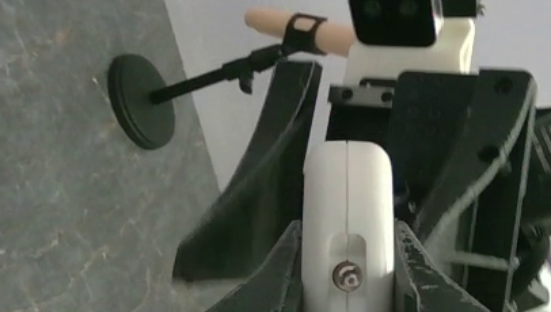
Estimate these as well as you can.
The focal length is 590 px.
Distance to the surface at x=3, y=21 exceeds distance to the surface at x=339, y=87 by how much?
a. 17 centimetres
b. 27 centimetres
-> b. 27 centimetres
